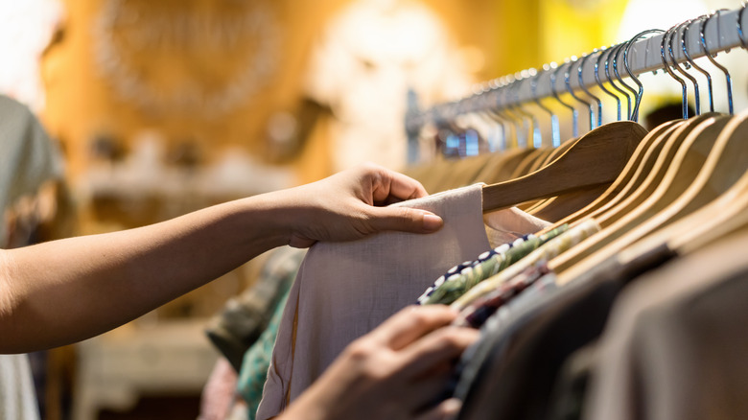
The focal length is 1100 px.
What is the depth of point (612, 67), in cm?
112.2
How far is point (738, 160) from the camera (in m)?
0.887
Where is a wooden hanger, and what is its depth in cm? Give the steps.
Pixel: (655, 186)
Edges: (559, 270), (728, 117)
Span in the image = √((728 − 559)² + (270 − 117)²) = 228 px
Actual span ≈ 19.3 cm
Depth = focal length × actual span / span in the image = 1100 × 19.3 / 228 = 93.1 cm
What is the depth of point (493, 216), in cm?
104.2
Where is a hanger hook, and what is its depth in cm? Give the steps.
Pixel: (714, 61)
Edges: (704, 19), (732, 114)
Span in the image = √((732 − 704)² + (114 − 19)²) = 99 px
Actual span ≈ 8.8 cm
Depth = focal length × actual span / span in the image = 1100 × 8.8 / 99 = 97.8 cm
